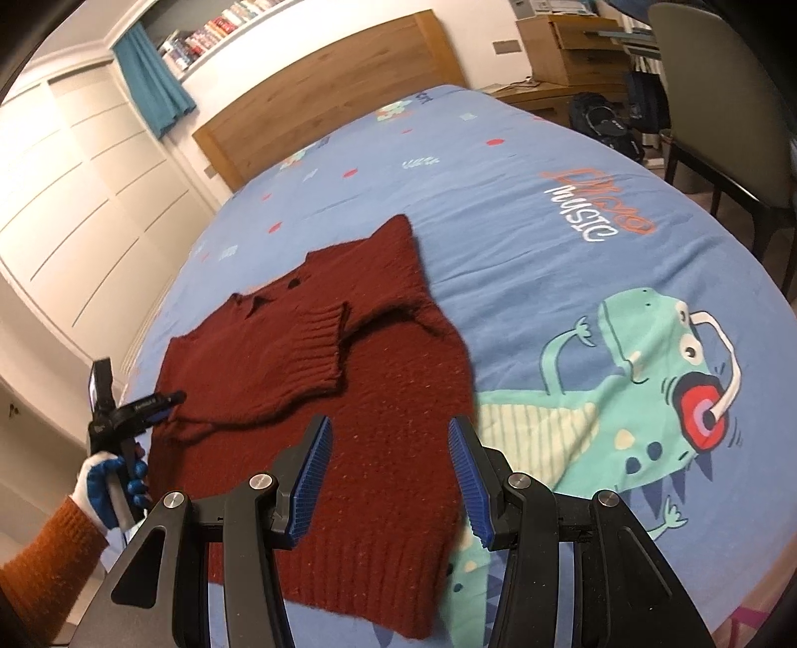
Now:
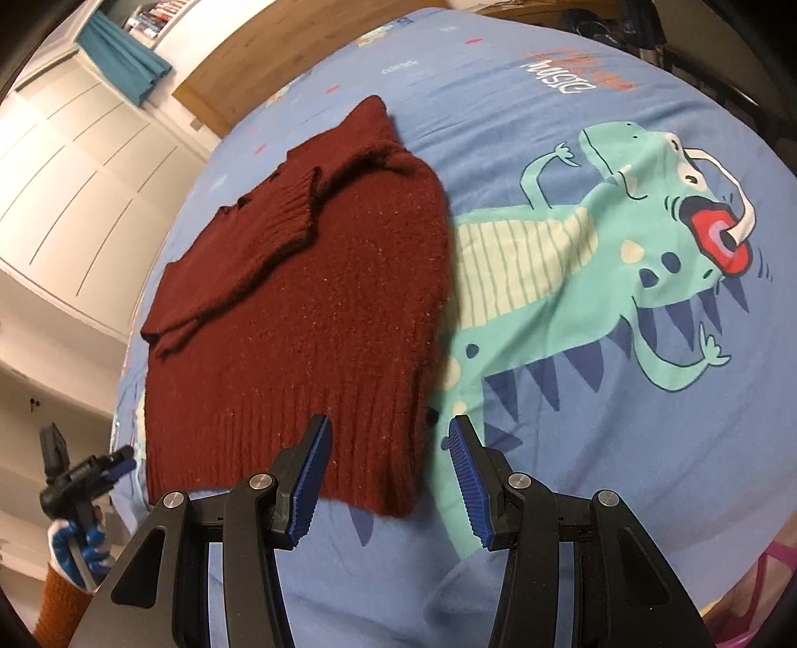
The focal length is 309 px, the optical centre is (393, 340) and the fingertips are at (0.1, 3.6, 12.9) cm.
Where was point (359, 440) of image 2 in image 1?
[388, 582]
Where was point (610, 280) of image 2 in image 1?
[601, 466]
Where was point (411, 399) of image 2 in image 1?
[436, 564]
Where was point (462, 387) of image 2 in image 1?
[474, 551]
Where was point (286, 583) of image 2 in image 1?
out of view
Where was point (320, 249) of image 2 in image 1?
[349, 401]
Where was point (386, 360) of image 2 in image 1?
[415, 524]
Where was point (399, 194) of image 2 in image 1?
[429, 360]
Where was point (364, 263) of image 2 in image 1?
[394, 431]
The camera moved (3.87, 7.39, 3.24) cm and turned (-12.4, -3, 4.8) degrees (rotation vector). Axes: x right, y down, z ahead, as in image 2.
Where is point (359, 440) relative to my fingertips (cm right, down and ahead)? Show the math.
In image 1: (388, 582)
Lens distortion: too large to triangulate
Depth by eye ≈ 17.1 cm
Right of the camera ≈ -2.0 cm
Down from the camera ≈ 5.8 cm
From the fingertips = (right, down, depth) - fingertips = (-2.0, 5.8, 17.1) - (0.1, 3.6, 12.9) = (-2.1, 2.2, 4.2) cm
Between the fingers? no
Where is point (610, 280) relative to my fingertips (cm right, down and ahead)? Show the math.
In image 1: (601, 466)
Lens distortion: too large to triangulate
Depth by eye ≈ 14.0 cm
Right of the camera ≈ 12.2 cm
Down from the camera ≈ -3.4 cm
From the fingertips = (right, down, depth) - fingertips = (12.2, -3.4, 14.0) - (0.1, 3.6, 12.9) = (12.1, -7.0, 1.1) cm
Between the fingers? no
